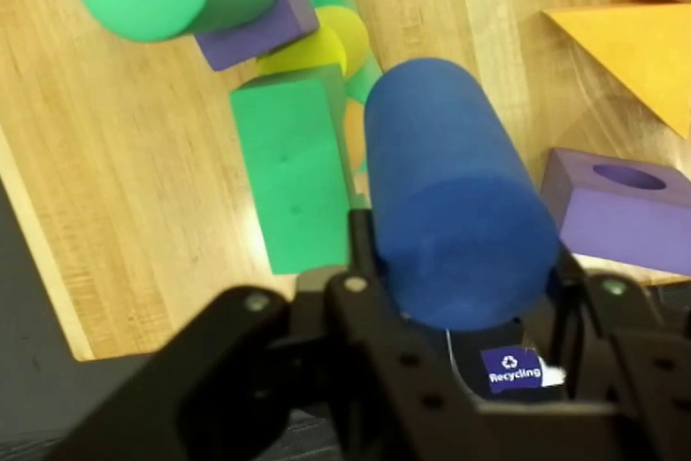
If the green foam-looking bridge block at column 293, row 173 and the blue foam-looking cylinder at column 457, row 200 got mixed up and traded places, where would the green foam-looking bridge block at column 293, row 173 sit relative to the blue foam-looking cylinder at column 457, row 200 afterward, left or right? right
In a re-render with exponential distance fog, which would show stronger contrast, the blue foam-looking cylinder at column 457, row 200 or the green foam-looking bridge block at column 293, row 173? the blue foam-looking cylinder
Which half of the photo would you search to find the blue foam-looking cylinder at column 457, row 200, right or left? right
